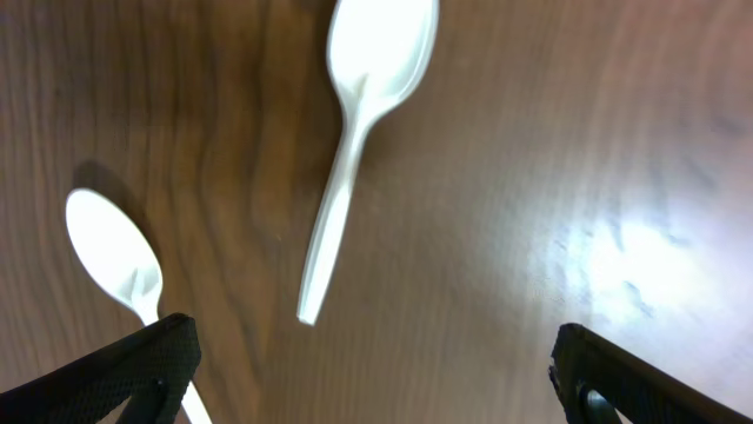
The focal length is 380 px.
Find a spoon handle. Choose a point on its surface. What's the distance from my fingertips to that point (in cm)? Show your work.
Where the fingertips would meet: at (372, 350), depth ≈ 9.5 cm
Spoon handle: at (335, 201), depth ≈ 17.2 cm
Ahead = object depth - fingertip depth = 17.2 - 9.5 = 7.7 cm
Right of the fingertips ≈ -1.6 cm
Down from the fingertips ≈ -3.9 cm
Straight-line distance = √(ahead² + right² + down²) = √(7.7² + (-1.6)² + (-3.9)²) = 8.8 cm
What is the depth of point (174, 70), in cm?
16.2
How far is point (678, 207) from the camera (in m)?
0.162
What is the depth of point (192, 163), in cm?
17.3
